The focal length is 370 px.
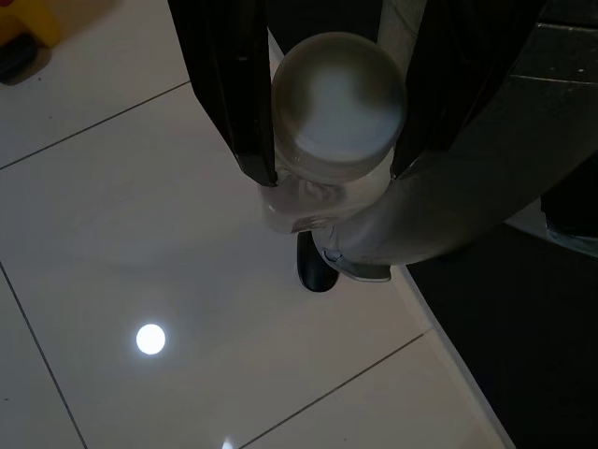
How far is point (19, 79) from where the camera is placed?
0.606 metres

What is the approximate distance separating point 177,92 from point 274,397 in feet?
1.734

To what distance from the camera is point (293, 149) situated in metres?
0.095

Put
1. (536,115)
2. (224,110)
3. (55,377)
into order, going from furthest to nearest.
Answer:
1. (55,377)
2. (536,115)
3. (224,110)

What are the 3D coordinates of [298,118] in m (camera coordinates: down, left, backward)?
(-0.028, 0.000, -0.093)

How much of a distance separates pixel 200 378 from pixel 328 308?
224mm

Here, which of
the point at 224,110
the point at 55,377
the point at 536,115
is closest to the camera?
the point at 224,110

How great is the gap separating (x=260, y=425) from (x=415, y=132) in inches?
22.58

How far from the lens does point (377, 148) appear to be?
0.094m

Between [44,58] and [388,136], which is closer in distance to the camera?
[388,136]

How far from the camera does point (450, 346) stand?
60.9 centimetres

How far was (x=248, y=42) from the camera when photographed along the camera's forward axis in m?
0.067

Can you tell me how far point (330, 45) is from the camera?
3.59 inches

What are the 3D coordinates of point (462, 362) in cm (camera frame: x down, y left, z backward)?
(21.4, -26.5, -60.4)

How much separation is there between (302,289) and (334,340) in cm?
9.6

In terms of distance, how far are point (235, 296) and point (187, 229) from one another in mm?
132

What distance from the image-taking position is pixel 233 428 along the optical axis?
554 millimetres

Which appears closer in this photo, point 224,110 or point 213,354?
point 224,110

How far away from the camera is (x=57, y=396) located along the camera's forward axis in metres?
0.548

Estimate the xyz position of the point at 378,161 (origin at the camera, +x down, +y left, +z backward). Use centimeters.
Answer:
(-1.9, -2.1, -9.9)

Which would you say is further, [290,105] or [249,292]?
[249,292]

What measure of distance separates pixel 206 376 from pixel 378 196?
1.683 feet

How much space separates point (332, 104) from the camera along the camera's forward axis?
0.091 metres
